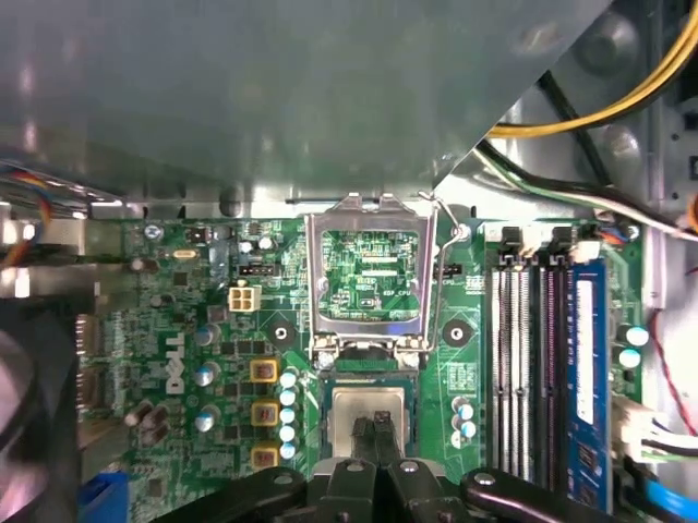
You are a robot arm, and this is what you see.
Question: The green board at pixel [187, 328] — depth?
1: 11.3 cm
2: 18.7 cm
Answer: 2

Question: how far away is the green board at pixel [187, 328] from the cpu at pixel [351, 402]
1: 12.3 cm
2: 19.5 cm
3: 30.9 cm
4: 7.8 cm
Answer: 4

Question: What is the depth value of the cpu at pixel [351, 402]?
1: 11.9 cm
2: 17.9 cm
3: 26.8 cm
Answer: 2

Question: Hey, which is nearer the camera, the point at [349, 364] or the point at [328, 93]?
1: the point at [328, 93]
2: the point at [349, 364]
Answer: 1

